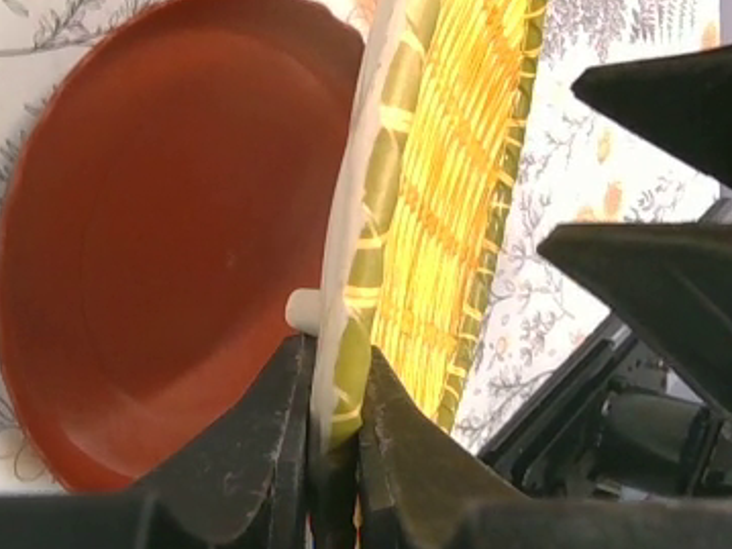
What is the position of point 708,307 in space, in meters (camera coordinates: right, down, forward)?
(0.097, 0.009, 0.230)

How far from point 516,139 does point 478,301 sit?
52mm

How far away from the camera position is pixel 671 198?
56.5 cm

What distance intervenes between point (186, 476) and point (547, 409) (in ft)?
1.314

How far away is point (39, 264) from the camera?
20.9 cm

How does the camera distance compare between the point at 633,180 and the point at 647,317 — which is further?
the point at 633,180

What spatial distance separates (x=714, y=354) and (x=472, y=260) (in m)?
0.076

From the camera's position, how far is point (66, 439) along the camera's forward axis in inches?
8.64

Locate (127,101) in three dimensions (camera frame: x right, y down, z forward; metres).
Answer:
(-0.068, -0.049, 0.224)

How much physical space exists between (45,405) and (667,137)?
9.37 inches

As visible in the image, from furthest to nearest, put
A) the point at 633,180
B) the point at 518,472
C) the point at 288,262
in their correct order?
the point at 633,180 → the point at 518,472 → the point at 288,262

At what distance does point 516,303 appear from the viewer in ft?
1.373

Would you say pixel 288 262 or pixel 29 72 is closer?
pixel 29 72

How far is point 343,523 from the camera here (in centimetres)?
11.2

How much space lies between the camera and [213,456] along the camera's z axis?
90 millimetres

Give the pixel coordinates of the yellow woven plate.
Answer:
(449, 113)

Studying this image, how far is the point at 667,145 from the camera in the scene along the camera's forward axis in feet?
1.012

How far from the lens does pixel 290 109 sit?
0.901 feet
